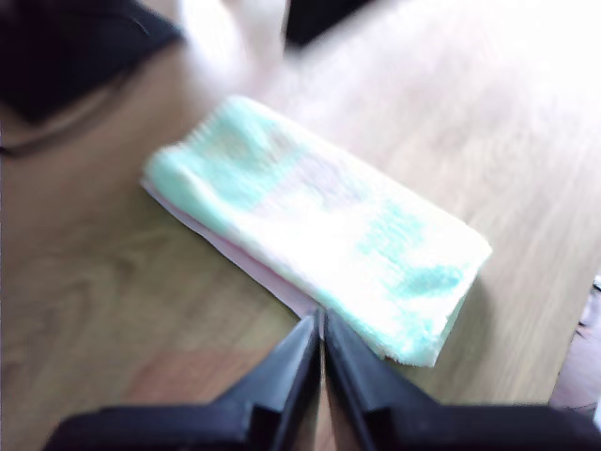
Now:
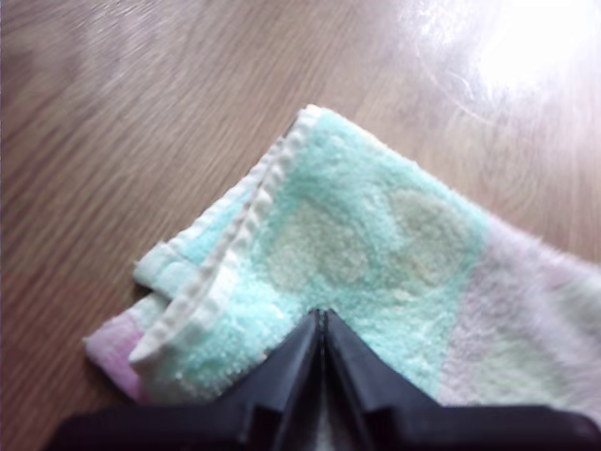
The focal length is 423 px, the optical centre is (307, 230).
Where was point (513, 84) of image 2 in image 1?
[531, 110]
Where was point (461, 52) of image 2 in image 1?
[488, 96]
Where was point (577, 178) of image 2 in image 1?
[575, 169]
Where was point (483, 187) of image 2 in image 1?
[481, 180]
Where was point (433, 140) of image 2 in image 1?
[449, 156]
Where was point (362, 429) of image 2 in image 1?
on the gripper
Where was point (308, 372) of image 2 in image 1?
on the gripper
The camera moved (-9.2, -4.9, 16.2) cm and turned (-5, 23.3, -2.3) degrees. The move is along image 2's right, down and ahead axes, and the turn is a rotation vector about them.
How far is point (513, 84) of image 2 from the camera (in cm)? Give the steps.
Same point in image 1: (531, 110)
Lens distortion: small
Corrected for the turn = (531, 110) rotated by (5, -23.3, 2.3) degrees = (349, 90)
Shift in x = 349 - 513 = -164 px
Pixels from centre = 349 - 307 = 42 px
Depth = (focal length × move right - pixels from centre × move ahead) / shift = (423 × (-9.2) - 42 × 16.2) / (-164) = (-3891.6 - 680.4) / (-164) = -4572 / (-164) = 27.9 cm
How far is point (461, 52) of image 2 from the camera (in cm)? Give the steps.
Same point in image 1: (488, 96)
Lens distortion: small
Corrected for the turn = (488, 96) rotated by (5, -23.3, 2.3) degrees = (314, 71)
Shift in x = 314 - 461 = -147 px
Pixels from centre = 314 - 307 = 7 px
Depth = (focal length × move right - pixels from centre × move ahead) / shift = (423 × (-9.2) - 7 × 16.2) / (-147) = (-3891.6 - 113.4) / (-147) = -4005 / (-147) = 27.2 cm
